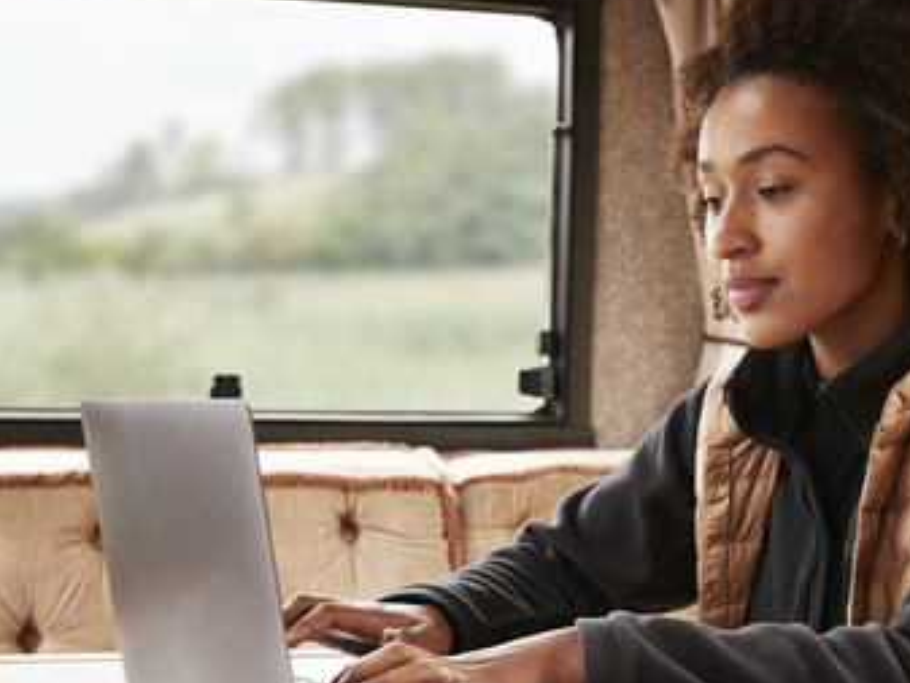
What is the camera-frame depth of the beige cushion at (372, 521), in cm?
238.5
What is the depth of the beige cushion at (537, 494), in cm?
249.8
